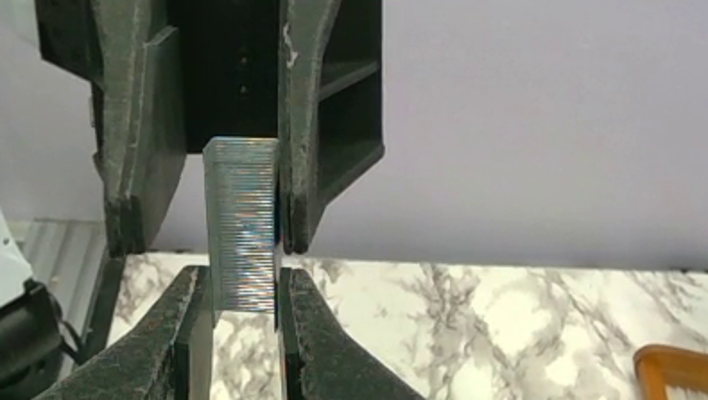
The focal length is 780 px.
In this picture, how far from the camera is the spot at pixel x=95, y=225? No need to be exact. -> About 89 cm from the camera.
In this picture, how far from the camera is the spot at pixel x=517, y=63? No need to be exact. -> About 83 cm from the camera.
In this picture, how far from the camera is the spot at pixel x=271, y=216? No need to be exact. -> About 14 cm from the camera.
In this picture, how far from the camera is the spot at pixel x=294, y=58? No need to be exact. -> About 16 cm from the camera.
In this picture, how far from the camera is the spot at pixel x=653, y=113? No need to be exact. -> About 88 cm from the camera.
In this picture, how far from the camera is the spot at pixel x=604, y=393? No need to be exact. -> About 77 cm from the camera.
